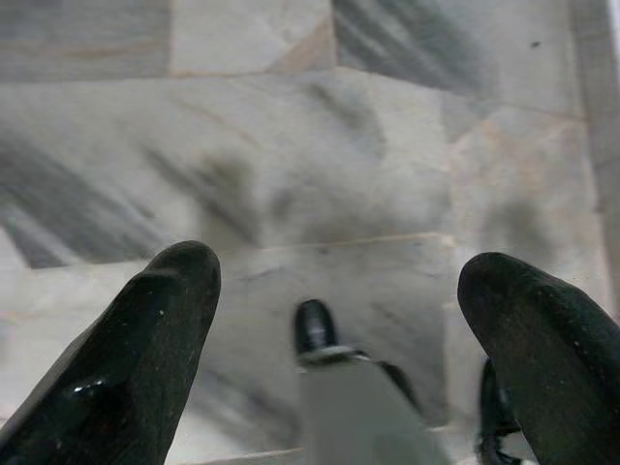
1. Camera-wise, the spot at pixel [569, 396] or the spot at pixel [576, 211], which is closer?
spot at pixel [569, 396]
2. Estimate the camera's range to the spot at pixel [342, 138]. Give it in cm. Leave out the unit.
68.4
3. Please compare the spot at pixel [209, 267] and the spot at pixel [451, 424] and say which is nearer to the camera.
spot at pixel [209, 267]
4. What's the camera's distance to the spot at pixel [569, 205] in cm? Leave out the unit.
71.1
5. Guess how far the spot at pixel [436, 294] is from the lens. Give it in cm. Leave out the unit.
66.0
